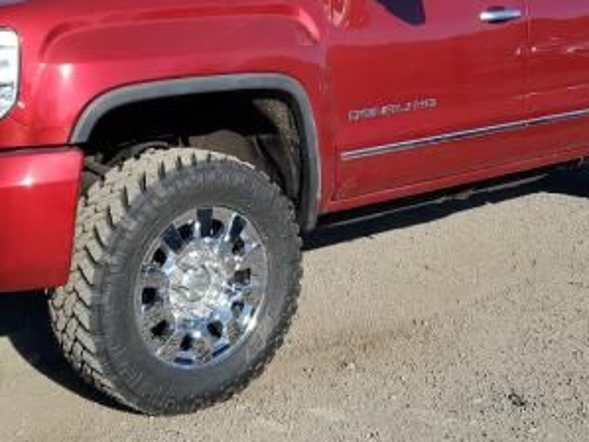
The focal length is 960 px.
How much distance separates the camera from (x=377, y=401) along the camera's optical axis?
3.58 metres

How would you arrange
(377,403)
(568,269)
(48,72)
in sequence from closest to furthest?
(48,72) → (377,403) → (568,269)

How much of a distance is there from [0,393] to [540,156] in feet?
8.84

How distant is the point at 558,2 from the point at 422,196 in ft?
3.76

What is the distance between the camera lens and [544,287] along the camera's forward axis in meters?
4.76

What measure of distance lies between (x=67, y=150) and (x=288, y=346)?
1.48 m

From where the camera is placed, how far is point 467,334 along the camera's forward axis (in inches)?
165

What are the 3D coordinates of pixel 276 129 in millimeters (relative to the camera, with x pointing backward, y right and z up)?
(-3786, -70, 362)

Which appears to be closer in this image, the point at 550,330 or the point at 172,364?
the point at 172,364

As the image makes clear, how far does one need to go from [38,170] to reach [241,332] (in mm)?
1041

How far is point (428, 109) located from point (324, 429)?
56.1 inches

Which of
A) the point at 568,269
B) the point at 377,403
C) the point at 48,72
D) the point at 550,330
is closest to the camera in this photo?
the point at 48,72

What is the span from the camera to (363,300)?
4.63m

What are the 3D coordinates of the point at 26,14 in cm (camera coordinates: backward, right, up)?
(-297, -83, 64)

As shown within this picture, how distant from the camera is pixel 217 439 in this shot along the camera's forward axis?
3.36m

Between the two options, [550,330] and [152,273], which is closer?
[152,273]

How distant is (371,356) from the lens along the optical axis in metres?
4.00

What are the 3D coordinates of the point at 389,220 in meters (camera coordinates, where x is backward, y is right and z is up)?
(-6.04, 0.59, 0.01)

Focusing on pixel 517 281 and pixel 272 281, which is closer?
pixel 272 281

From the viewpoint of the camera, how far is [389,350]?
4048mm

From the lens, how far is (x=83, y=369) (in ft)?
10.9

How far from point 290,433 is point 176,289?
0.63 meters

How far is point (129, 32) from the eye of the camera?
3.13 meters
